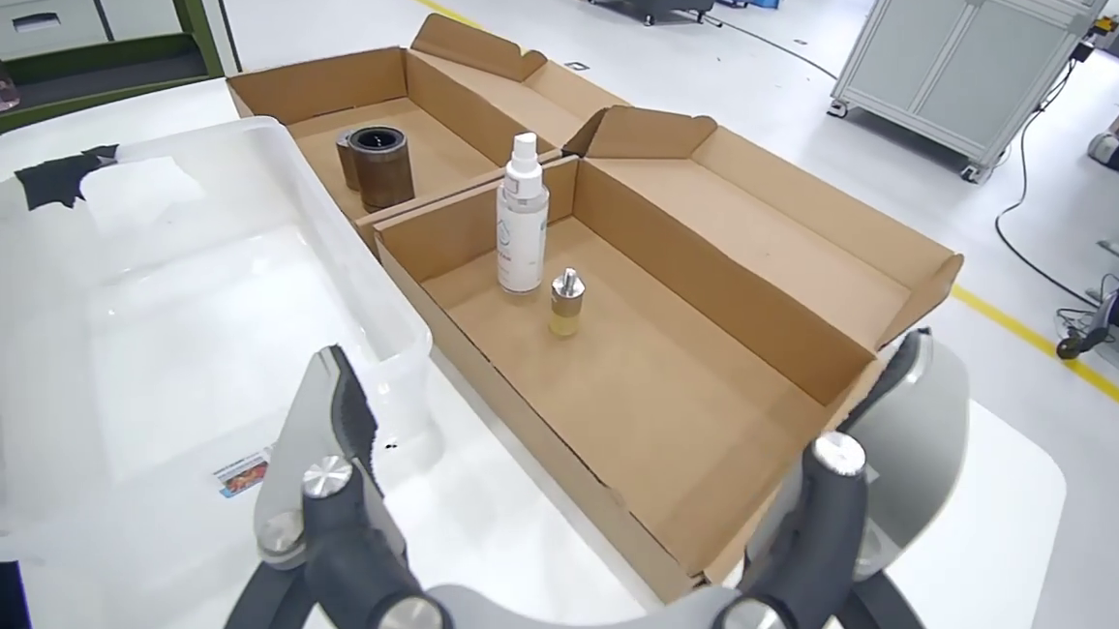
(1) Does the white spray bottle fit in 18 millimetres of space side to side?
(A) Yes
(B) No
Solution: B
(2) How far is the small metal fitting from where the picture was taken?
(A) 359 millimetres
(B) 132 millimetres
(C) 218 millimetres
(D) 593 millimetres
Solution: A
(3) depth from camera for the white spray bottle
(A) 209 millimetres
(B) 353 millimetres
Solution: B
